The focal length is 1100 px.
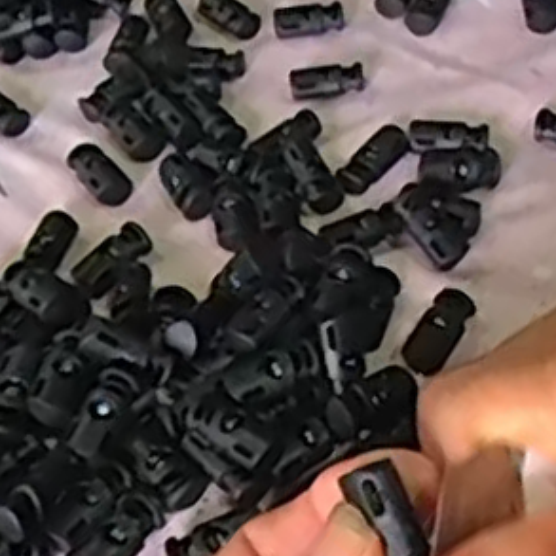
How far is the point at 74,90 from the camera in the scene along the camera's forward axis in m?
0.427

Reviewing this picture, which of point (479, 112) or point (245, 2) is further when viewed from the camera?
point (245, 2)

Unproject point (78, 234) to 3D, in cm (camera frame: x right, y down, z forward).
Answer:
(-6.8, -1.5, 38.0)

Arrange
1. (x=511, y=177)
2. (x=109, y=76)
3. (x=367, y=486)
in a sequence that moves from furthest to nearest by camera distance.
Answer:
1. (x=109, y=76)
2. (x=511, y=177)
3. (x=367, y=486)

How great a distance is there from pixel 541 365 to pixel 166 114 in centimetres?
22.4

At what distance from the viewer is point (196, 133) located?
39.5cm

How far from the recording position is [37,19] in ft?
1.426

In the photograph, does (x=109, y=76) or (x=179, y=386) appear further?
(x=109, y=76)

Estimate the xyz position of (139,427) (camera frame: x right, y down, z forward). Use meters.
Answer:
(-0.040, 0.043, 0.316)

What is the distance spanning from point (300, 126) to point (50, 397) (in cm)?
13.8

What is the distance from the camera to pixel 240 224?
36.0cm

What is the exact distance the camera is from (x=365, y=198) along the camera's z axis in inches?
14.61

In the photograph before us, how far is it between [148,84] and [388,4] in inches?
3.96

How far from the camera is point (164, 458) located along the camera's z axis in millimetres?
307

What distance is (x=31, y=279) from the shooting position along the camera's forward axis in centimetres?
34.1

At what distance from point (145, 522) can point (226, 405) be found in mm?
38

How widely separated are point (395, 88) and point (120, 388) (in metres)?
0.165

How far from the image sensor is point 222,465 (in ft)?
0.982

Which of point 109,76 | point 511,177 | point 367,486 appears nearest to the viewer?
point 367,486

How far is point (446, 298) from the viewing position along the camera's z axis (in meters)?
0.330

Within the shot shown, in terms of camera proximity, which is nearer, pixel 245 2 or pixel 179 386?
pixel 179 386

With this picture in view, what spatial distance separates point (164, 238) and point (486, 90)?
0.128m

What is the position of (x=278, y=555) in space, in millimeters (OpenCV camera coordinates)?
(0, 56, 221)
